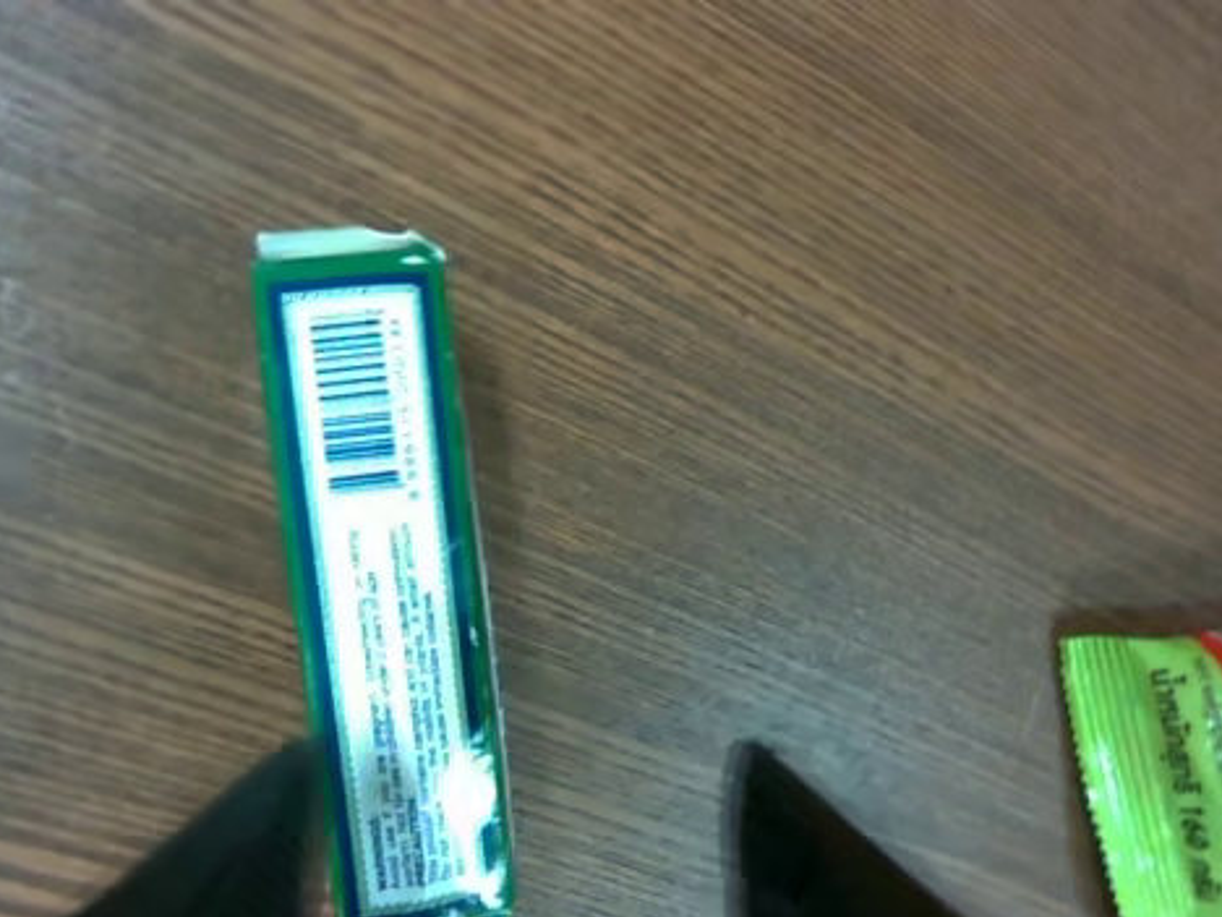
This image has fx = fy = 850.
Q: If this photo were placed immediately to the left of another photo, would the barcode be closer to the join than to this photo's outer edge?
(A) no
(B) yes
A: A
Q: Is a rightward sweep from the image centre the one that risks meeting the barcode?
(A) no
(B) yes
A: A
